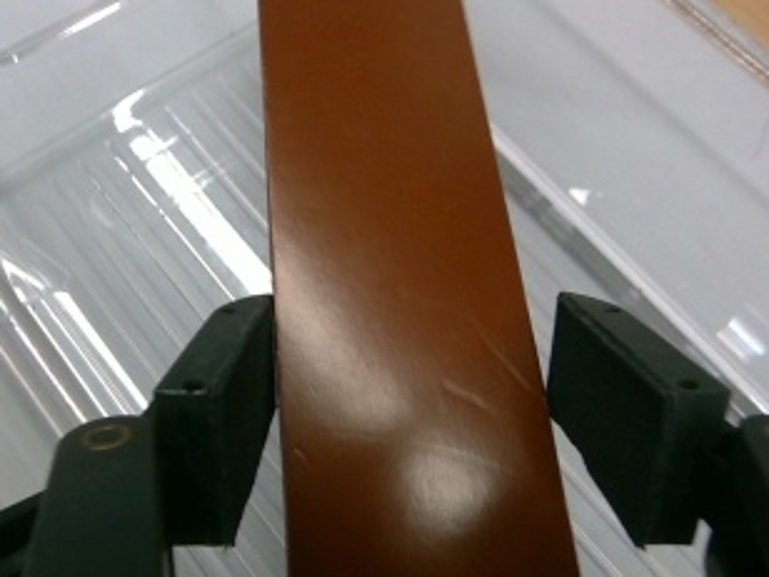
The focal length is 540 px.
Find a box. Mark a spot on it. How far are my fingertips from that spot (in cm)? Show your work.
Where the fingertips would meet: at (411, 331), depth ≈ 11.2 cm
Box: at (390, 236), depth ≈ 9.5 cm
Ahead = object depth - fingertip depth = 9.5 - 11.2 = -1.7 cm
Right of the fingertips ≈ -0.5 cm
Down from the fingertips ≈ -1.8 cm
Total distance = √(ahead² + right² + down²) = √((-1.7)² + (-0.5)² + (-1.8)²) = 2.5 cm
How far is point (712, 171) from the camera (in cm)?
19.0
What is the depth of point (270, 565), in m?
0.14
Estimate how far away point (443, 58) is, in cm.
12.2
